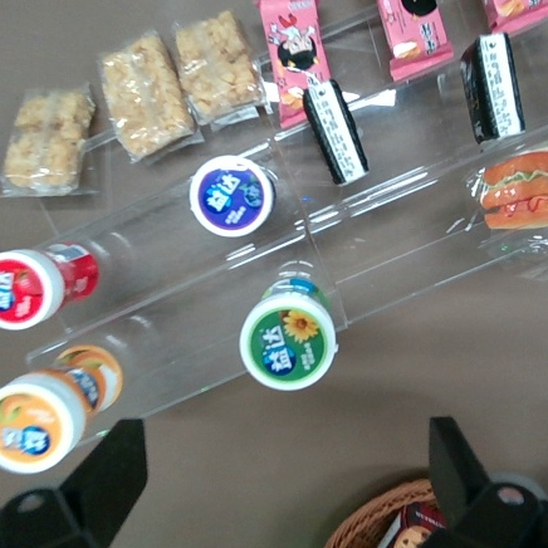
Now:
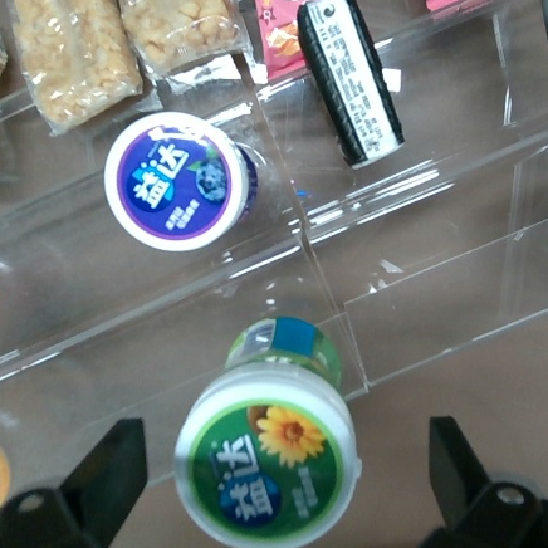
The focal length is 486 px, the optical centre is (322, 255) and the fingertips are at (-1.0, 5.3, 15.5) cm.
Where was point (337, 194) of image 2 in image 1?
[330, 201]
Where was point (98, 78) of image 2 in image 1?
[165, 124]
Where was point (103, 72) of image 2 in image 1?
[168, 119]
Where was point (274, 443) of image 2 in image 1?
[292, 329]
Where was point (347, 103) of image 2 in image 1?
[333, 147]
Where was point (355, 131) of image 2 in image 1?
[338, 164]
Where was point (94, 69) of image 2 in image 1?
[162, 118]
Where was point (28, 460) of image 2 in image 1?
[133, 370]
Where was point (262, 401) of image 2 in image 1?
[285, 307]
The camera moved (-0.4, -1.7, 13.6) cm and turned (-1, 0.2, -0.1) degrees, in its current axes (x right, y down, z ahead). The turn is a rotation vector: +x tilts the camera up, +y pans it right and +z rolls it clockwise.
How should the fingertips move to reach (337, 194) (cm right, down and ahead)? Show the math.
In image 1: (330, 201)
Lens distortion: small
Without the rotation = (330, 201) rotated by (1, -0.2, 0.1) degrees = (328, 192)
Shift in x = 328 - 337 = -9 px, too small to triangulate
Estimated depth ≈ 35.9 cm
Right of the camera = (x - centre x) · depth / focal length = (337 - 322) · 35.9 / 486 = 1.1 cm
Down from the camera = (y - centre y) · depth / focal length = (194 - 255) · 35.9 / 486 = -4.5 cm
From the fingertips = (right, down, depth) - fingertips = (1.1, -4.5, 35.9) - (-1.0, 5.3, 15.5) = (2.1, -9.8, 20.4) cm
Would closing now pinch that exact spot? no
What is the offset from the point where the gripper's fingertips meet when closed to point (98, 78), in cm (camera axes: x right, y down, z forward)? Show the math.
In image 1: (165, 124)
Lens distortion: small
Without the rotation = (165, 124) rotated by (1, -0.2, 0.1) degrees = (163, 114)
Shift in x = 163 - 98 = 65 px
Pixels from centre = 163 - 322 = -159 px
Depth = (focal length · move right - pixels from centre · move ahead) / shift = (486 · (-0.4) - (-159) · 13.6) / 65 = (-194.4 - (-2162.4)) / 65 = 1968 / 65 = 30.3 cm
Right of the camera ≈ -14.1 cm
Down from the camera ≈ -11.2 cm
From the fingertips = (right, down, depth) - fingertips = (-14.1, -11.2, 30.3) - (-1.0, 5.3, 15.5) = (-13.1, -16.5, 14.8) cm
Would closing now pinch that exact spot? no
